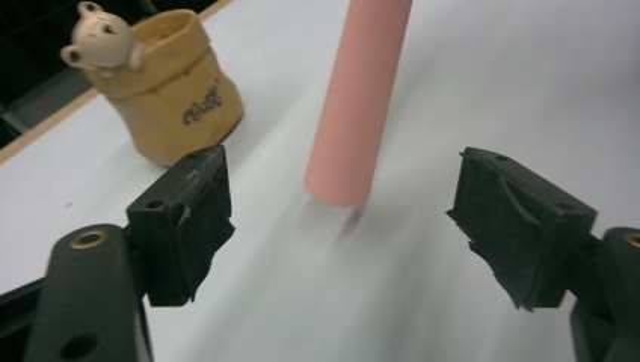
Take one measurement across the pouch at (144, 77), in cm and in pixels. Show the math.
True size ~ 7.5 cm
Opposite edges: (112, 105), (203, 28)
Apparent size = sqrt((203 - 112)**2 + (105 - 28)**2) = 119 px
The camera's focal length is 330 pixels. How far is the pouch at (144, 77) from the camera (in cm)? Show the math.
Distance from the camera = focal length * true size / apparent size = 330 * 7.5 / 119 = 20.8 cm
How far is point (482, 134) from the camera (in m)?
0.19
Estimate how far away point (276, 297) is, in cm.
15.0
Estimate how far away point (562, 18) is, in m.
0.24
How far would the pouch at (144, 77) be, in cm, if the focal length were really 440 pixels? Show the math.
Distance from the camera = focal length * true size / apparent size = 440 * 7.5 / 119 = 27.7 cm
